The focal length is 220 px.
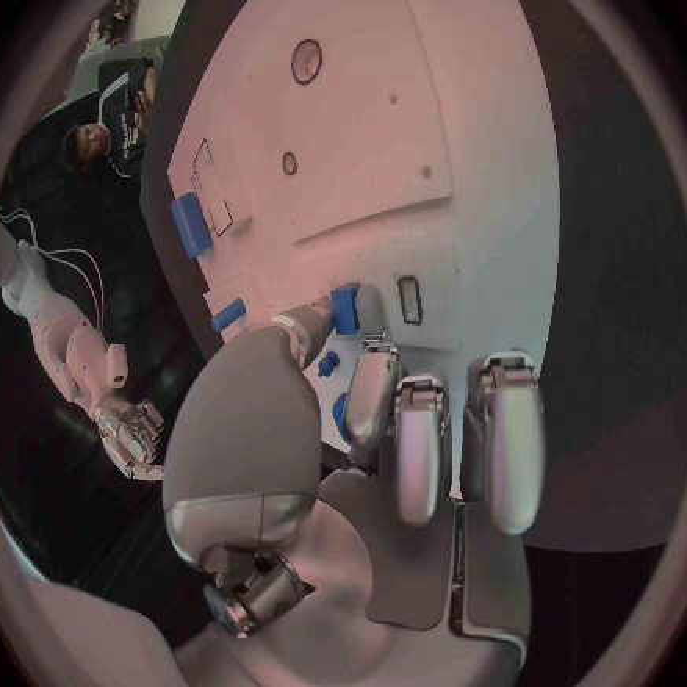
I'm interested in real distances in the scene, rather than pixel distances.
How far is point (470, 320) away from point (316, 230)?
102 mm

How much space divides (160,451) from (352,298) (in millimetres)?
1312

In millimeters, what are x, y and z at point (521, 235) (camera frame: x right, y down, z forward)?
(82, -40, 72)

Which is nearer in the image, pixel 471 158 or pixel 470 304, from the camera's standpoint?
pixel 471 158

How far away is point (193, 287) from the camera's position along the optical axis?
1.146 ft

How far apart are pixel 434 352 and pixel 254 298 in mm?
174

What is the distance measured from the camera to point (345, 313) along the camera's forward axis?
130 mm

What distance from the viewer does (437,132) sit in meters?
0.07

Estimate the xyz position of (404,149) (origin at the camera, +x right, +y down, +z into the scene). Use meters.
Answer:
(0.028, -0.071, 0.079)

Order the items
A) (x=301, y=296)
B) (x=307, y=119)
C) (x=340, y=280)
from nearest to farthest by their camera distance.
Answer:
(x=307, y=119) → (x=340, y=280) → (x=301, y=296)

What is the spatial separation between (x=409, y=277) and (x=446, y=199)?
39 mm

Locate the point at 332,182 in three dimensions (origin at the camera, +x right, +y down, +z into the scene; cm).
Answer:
(-0.6, -7.2, 10.6)

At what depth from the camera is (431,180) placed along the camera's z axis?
0.264ft

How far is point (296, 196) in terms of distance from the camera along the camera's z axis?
123mm

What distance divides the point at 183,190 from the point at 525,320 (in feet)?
1.16

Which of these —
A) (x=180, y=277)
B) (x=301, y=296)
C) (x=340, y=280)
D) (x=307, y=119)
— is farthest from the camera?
(x=180, y=277)

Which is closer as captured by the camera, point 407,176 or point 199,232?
point 407,176

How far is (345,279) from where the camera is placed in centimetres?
13.5

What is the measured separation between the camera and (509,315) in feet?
0.30

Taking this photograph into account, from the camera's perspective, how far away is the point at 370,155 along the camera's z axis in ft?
0.29

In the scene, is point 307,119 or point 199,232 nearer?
point 307,119

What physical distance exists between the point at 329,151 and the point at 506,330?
0.407ft

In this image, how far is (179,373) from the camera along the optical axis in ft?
2.98
